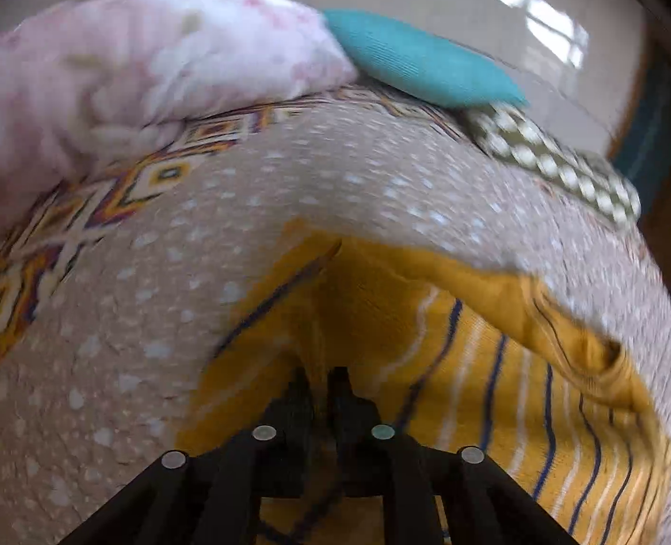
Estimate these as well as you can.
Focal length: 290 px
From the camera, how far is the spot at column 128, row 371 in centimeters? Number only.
11.1

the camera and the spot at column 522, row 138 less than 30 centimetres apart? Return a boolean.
false

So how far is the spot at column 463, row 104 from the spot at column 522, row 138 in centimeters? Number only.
17.3

